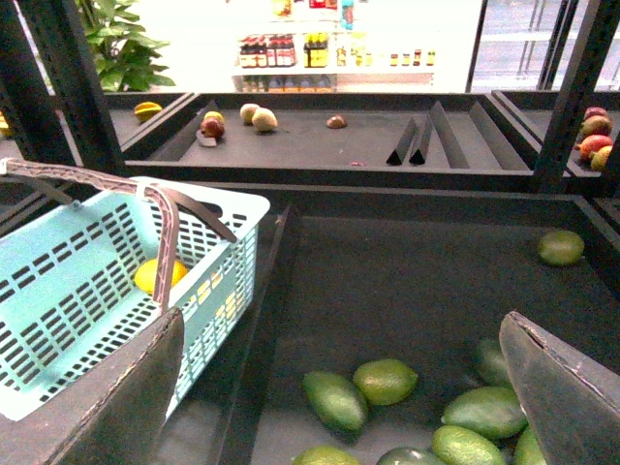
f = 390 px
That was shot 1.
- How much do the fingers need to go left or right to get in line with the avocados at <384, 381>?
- 0.089 meters to the right
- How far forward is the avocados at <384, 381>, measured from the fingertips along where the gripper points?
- 0.268 meters
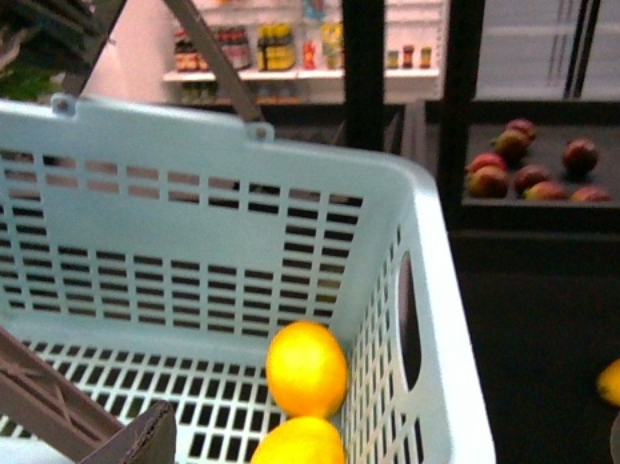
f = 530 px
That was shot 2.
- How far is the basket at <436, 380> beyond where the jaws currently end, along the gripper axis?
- 0.116 meters
